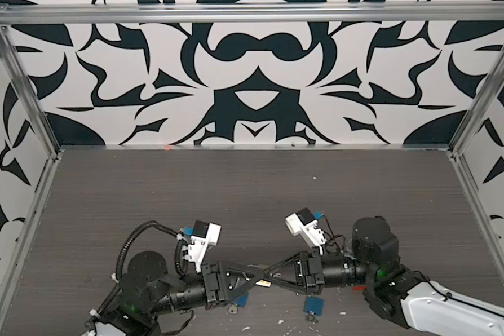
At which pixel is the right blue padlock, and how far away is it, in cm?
(314, 306), 94.1 cm
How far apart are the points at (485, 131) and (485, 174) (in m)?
0.121
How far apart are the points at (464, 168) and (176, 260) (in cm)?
99.2
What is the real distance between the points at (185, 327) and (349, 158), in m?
0.748
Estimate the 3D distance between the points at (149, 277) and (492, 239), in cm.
93.4
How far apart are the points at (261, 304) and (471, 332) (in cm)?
47.1
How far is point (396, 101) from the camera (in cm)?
119.7
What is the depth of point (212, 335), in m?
0.901
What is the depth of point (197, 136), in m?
1.259
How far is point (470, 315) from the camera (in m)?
0.544
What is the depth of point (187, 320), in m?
0.708
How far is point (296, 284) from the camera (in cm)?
71.2
